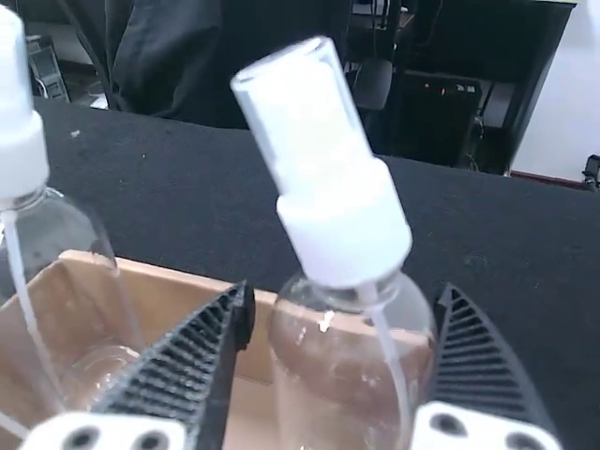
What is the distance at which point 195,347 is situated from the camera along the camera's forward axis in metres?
0.098

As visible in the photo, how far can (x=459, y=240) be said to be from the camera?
0.822ft

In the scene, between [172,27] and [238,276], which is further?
[172,27]

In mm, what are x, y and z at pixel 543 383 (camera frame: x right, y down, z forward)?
(108, 70, 185)

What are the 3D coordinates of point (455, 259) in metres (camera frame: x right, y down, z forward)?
(0.090, 0.021, 0.240)

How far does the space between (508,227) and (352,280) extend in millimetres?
195

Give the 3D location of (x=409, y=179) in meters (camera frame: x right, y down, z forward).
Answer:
(0.080, -0.029, 0.296)

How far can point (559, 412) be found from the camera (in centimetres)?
17.4

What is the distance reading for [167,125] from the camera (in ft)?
1.149

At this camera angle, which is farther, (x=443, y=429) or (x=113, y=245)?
(x=113, y=245)

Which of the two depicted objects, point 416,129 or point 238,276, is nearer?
point 238,276

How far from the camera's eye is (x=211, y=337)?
0.102 metres

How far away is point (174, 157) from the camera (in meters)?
0.315

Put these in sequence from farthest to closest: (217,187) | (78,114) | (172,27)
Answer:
(172,27)
(78,114)
(217,187)

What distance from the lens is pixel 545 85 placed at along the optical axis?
140.9 cm

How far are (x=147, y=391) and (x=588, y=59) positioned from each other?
1611mm

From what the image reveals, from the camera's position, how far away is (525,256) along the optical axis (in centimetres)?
24.1

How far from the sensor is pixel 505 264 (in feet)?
0.775

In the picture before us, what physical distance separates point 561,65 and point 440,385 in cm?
159.4

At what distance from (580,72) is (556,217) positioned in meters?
1.363

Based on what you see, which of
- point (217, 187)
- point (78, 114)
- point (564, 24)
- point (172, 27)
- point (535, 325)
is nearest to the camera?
point (535, 325)

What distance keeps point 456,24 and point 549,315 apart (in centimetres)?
139.2

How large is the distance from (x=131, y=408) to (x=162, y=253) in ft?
0.549
